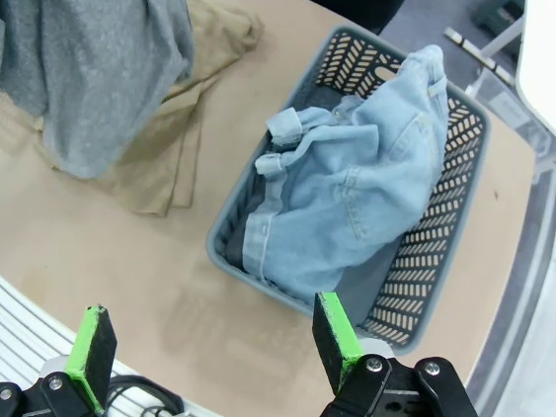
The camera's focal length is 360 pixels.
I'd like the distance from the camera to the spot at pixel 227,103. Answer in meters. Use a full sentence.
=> The camera is separated from the spot at pixel 227,103 by 0.464 meters.
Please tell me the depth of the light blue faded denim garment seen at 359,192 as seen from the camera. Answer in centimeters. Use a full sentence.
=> The light blue faded denim garment seen at 359,192 appears at a camera distance of 33.0 centimeters.
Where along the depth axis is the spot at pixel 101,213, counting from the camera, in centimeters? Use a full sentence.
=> The camera sees the spot at pixel 101,213 at a depth of 41.5 centimeters.
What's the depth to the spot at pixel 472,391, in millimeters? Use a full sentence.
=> The spot at pixel 472,391 sits 1336 millimeters from the camera.
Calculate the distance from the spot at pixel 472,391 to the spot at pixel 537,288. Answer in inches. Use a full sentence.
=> The distance from the spot at pixel 472,391 to the spot at pixel 537,288 is 23.9 inches.
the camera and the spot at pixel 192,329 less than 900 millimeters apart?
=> Yes
